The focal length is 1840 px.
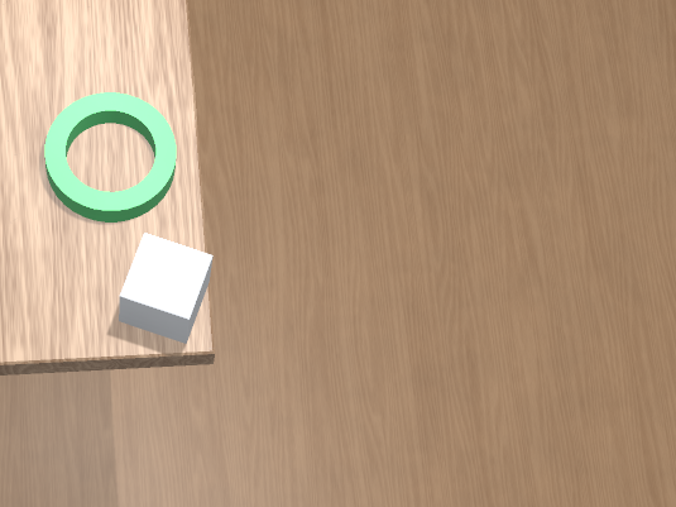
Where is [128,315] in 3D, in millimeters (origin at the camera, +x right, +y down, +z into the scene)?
(-171, 50, 1491)

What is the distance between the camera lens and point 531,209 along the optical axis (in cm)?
256.4

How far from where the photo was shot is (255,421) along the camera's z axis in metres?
2.399

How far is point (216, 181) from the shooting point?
2.525m

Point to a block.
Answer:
(164,287)

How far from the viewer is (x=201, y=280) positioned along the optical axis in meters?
1.470

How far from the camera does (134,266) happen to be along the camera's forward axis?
4.816ft

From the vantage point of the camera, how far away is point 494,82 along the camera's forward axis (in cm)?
263.4

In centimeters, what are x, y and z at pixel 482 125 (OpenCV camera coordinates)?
(20.3, -18.0, 260.5)

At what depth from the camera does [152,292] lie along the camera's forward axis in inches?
57.52

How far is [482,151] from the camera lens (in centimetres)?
259.0
